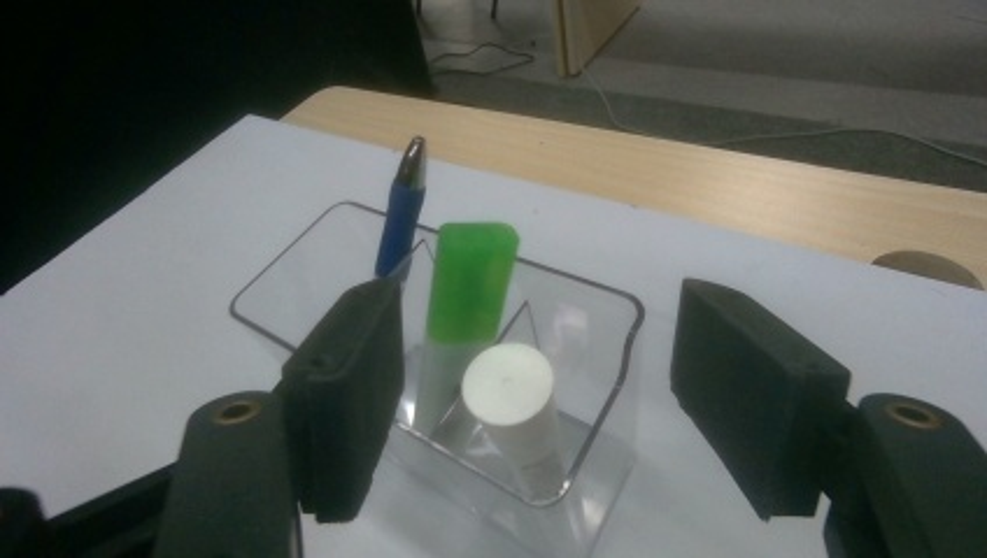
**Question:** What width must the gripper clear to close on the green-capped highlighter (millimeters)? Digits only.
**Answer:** 23

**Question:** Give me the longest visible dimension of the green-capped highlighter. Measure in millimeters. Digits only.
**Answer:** 55

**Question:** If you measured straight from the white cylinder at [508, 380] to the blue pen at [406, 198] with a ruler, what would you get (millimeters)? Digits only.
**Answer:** 67

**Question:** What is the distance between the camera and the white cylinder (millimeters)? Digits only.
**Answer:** 147

